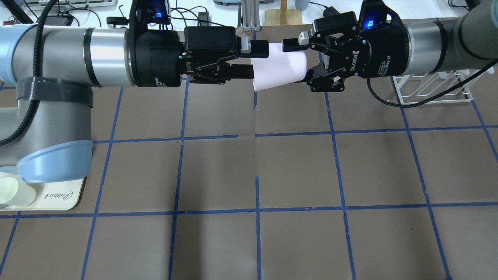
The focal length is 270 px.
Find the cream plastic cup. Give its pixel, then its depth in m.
(9, 186), 0.804 m
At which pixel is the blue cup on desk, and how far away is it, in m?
(300, 5), 1.181 m
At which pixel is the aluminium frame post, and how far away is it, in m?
(250, 8), 0.974 m
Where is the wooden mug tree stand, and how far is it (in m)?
(282, 16), 1.141 m
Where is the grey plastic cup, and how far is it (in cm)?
(26, 195), 79.7 cm
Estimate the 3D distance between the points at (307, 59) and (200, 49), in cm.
18.2
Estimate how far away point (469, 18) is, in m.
0.35
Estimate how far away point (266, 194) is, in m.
0.80
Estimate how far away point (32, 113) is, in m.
0.30
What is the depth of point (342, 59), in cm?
41.2
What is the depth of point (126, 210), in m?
0.80
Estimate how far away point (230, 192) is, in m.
0.81
